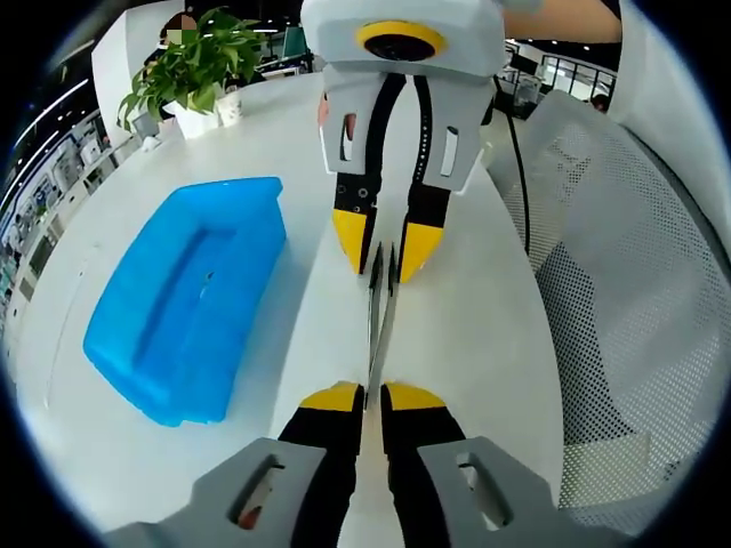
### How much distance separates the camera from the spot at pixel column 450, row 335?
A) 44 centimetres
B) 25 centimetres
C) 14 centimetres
C

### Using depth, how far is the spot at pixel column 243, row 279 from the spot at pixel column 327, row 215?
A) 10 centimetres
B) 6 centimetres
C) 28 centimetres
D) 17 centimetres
A

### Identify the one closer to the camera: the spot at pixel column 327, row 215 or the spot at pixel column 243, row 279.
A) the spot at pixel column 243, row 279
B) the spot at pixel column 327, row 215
A

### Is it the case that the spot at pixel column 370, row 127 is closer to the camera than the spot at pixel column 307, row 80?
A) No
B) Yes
B

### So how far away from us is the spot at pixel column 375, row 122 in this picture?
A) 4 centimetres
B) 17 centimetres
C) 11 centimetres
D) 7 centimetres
C

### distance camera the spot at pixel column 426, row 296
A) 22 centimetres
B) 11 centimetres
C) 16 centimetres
C

